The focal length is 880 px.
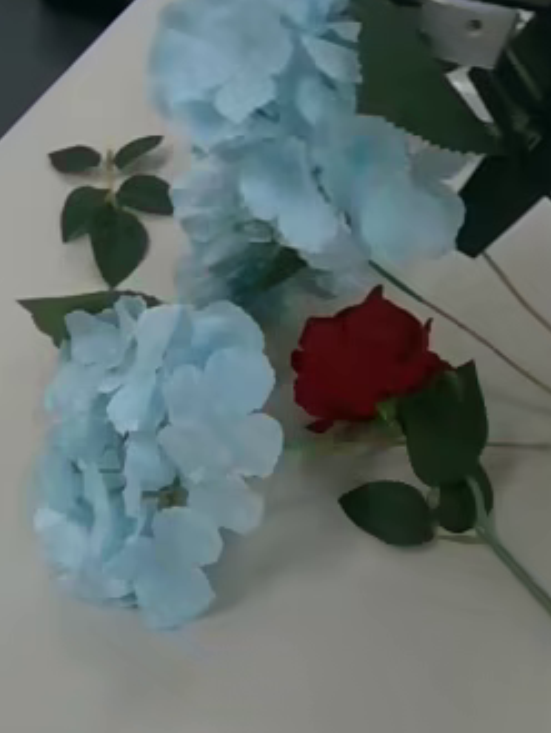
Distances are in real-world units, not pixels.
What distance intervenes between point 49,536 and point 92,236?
26.8cm

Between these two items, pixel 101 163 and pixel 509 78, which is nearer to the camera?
pixel 509 78

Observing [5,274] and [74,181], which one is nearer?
[5,274]

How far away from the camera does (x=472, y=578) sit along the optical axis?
1.454ft

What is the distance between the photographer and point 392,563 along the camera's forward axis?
1.483 ft

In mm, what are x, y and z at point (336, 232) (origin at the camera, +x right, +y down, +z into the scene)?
(25, -53, 365)

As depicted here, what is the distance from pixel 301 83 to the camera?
363 mm

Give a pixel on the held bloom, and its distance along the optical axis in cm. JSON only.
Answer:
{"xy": [261, 25], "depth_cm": 36.1}

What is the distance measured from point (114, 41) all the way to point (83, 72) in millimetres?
54

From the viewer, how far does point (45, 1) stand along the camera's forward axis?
2.489m

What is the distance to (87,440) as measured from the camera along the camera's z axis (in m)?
0.422

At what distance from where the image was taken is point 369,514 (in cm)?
46.7

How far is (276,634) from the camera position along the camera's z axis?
0.426 meters

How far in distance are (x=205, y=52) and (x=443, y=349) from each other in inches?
10.19

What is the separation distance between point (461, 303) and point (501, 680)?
266 mm

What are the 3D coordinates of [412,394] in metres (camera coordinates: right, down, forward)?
(0.074, 0.016, 0.473)

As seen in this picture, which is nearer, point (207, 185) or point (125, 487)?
point (125, 487)

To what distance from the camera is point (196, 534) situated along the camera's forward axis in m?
0.406
